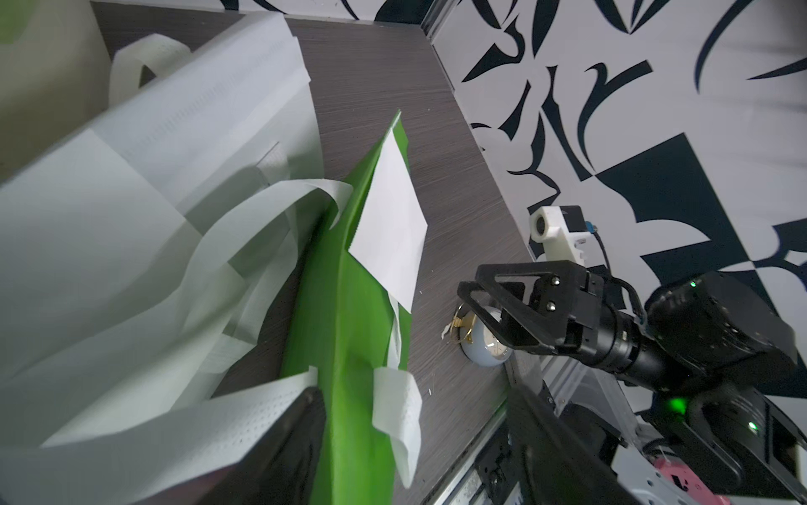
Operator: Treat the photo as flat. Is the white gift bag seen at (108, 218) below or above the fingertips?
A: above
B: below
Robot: A
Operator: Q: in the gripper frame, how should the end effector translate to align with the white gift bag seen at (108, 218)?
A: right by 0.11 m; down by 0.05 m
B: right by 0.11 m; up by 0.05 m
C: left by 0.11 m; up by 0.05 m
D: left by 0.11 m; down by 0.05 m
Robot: C
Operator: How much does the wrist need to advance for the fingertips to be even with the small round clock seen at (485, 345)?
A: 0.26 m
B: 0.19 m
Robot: A
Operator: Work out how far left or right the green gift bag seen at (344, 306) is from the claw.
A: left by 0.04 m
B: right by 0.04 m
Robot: A
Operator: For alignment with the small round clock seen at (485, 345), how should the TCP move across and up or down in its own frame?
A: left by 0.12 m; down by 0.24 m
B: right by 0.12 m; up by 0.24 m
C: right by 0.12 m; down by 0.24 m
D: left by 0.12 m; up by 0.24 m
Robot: C
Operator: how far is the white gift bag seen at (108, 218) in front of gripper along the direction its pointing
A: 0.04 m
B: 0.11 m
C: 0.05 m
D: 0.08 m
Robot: A
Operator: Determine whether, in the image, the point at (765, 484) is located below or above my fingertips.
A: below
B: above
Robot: A
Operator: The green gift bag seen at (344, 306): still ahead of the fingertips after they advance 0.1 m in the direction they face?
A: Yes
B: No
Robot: B
